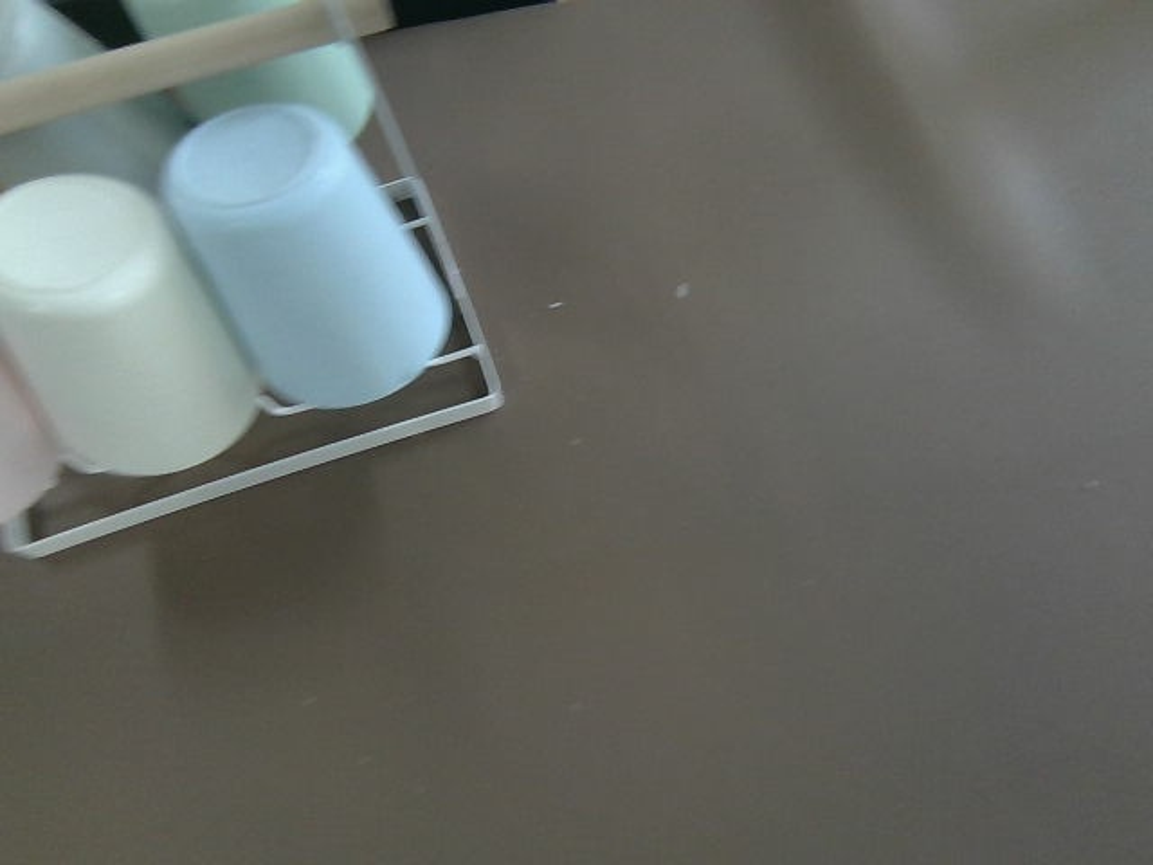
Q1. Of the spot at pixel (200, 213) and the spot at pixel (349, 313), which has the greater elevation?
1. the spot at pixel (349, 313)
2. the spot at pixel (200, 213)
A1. 2

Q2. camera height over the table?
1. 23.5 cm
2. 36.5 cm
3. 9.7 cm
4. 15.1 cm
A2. 2

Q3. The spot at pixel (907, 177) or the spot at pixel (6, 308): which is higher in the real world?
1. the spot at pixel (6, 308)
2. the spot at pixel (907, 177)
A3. 1

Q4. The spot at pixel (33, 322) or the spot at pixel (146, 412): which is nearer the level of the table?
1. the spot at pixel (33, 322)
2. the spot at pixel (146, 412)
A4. 2

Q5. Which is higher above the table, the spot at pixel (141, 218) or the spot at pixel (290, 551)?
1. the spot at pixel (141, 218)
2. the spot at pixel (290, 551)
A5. 1

